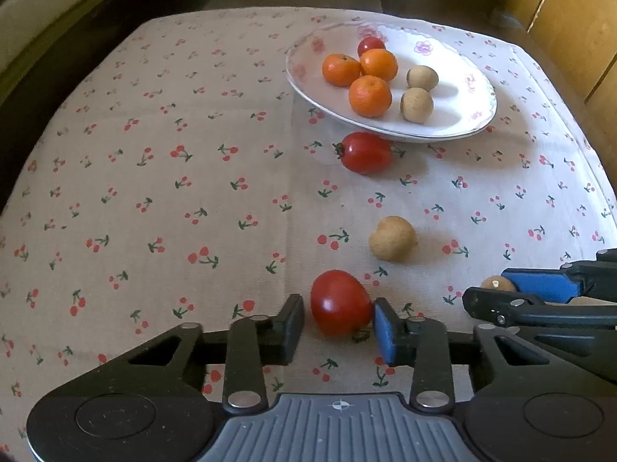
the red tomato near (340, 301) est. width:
0.027m
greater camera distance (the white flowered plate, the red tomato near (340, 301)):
the white flowered plate
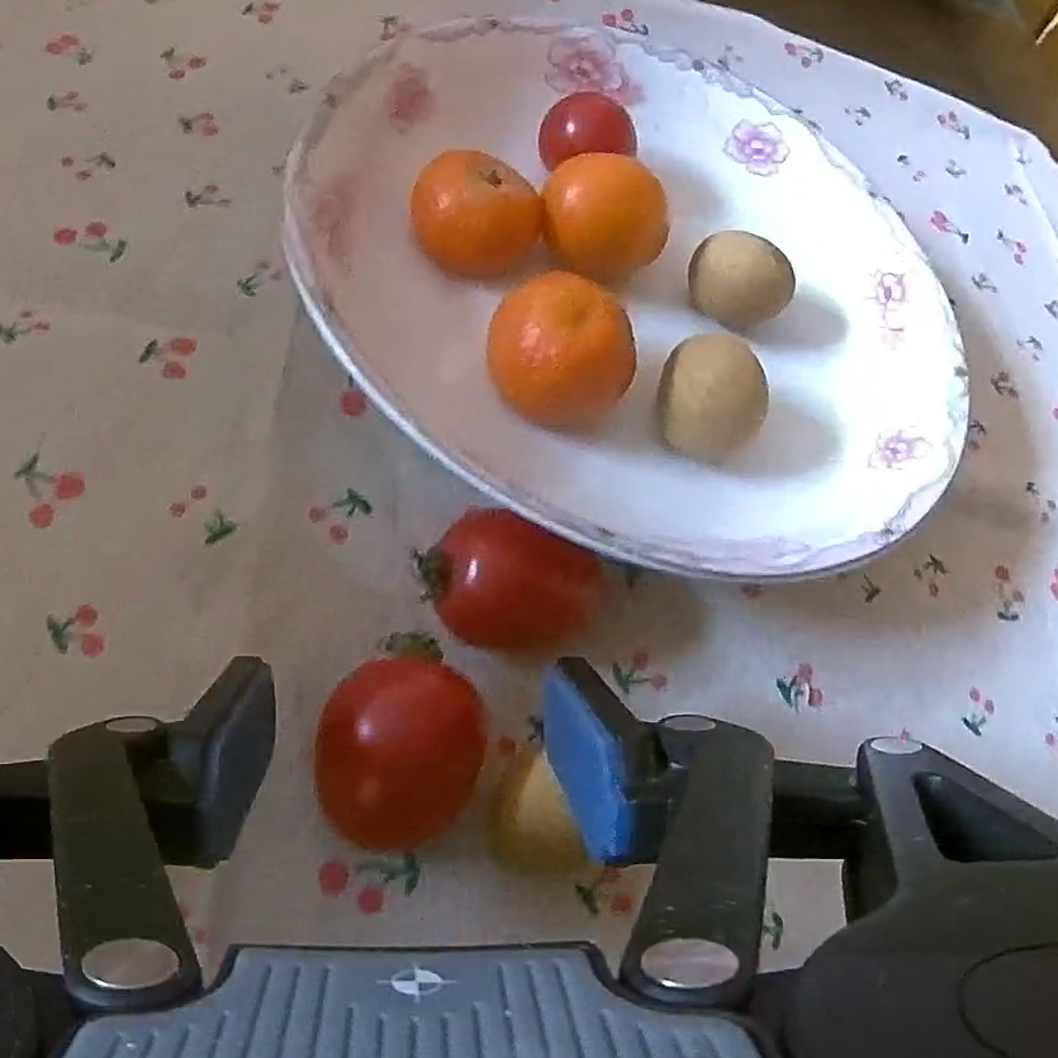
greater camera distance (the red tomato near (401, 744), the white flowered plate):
the white flowered plate
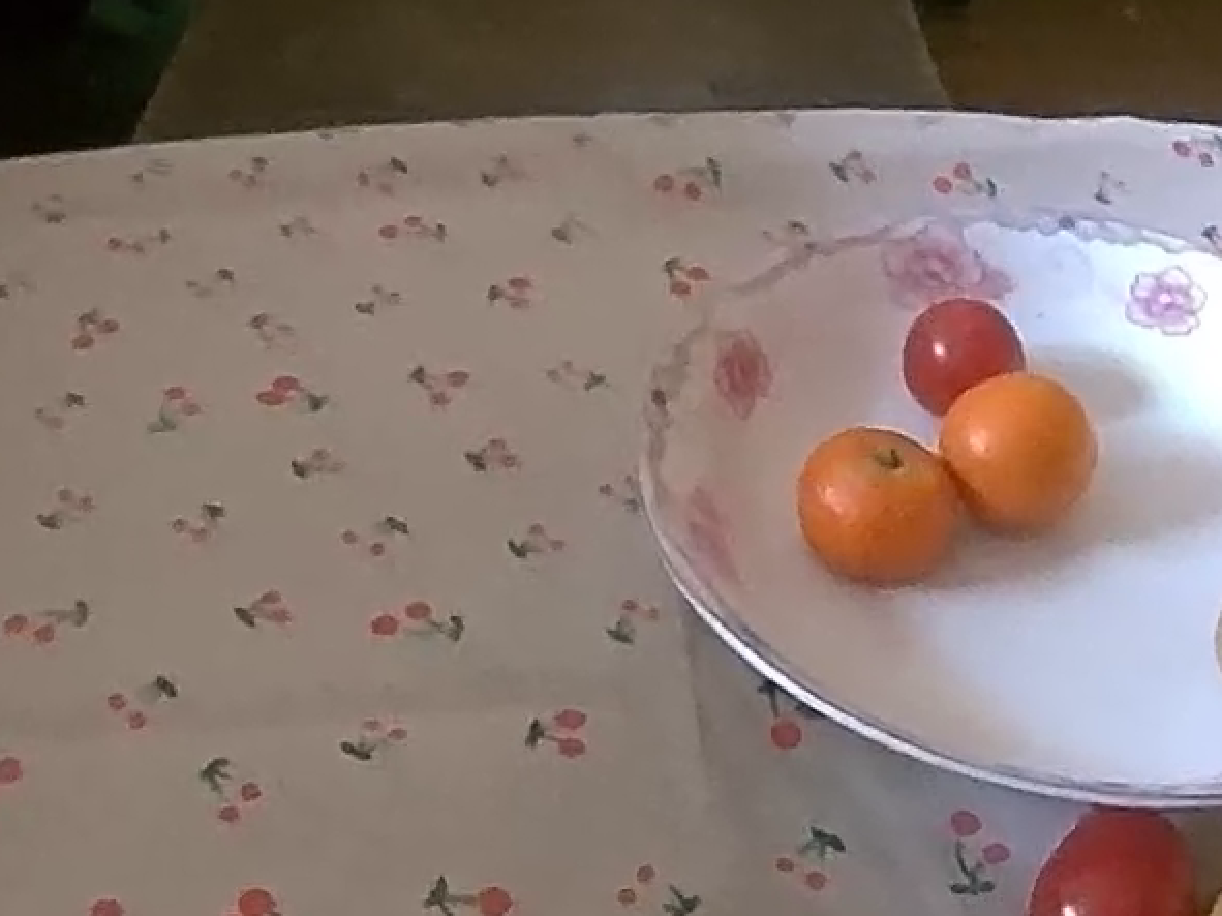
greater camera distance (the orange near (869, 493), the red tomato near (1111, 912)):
the orange
